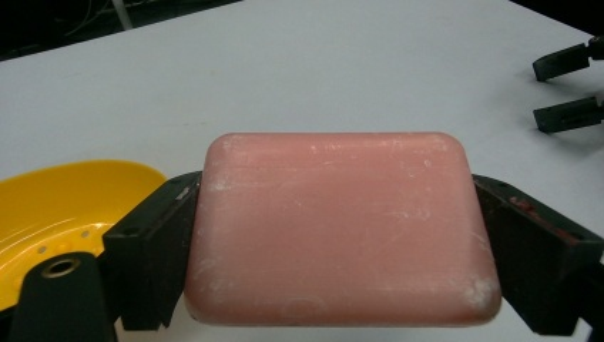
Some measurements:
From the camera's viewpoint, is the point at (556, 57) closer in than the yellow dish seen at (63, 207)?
no
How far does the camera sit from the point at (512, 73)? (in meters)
~0.326m
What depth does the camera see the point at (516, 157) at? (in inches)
~9.9in
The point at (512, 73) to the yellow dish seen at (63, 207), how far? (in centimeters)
~40.7cm
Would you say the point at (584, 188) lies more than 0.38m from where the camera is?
no
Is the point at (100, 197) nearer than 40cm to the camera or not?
yes
